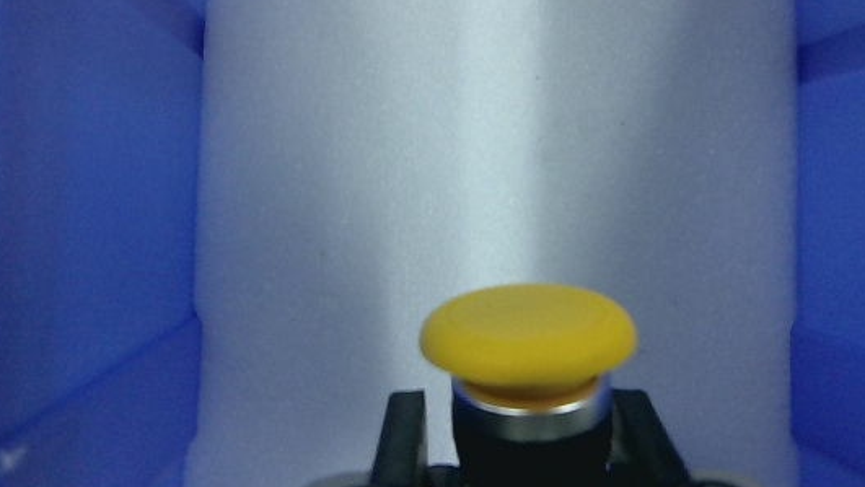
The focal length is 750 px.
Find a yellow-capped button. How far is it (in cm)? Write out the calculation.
Location: (525, 342)
Edges: (422, 346), (635, 336)
Size in pixels = sqrt((635 - 422)^2 + (346 - 336)^2) = 213 px
Actual size ≈ 4.1 cm
Depth = focal length * actual size / size in pixels = 750 * 4.1 / 213 = 14.4 cm
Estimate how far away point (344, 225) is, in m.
0.216
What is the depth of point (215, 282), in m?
0.211
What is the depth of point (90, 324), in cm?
14.0
